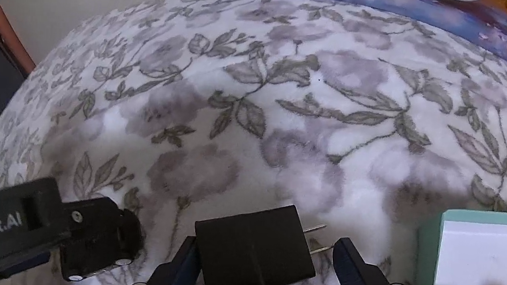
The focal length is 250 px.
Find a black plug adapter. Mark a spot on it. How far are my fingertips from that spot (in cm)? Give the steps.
Where the fingertips would meet: at (267, 242), depth ≈ 12.9 cm
Black plug adapter: at (253, 253), depth ≈ 10.8 cm
Ahead = object depth − fingertip depth = 10.8 − 12.9 = -2.1 cm
Right of the fingertips ≈ -0.7 cm
Down from the fingertips ≈ -0.1 cm
Distance = √(ahead² + right² + down²) = √((-2.1)² + (-0.7)² + (-0.1)²) = 2.2 cm
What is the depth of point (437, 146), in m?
0.147
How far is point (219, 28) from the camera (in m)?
0.250
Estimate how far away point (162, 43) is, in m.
0.254
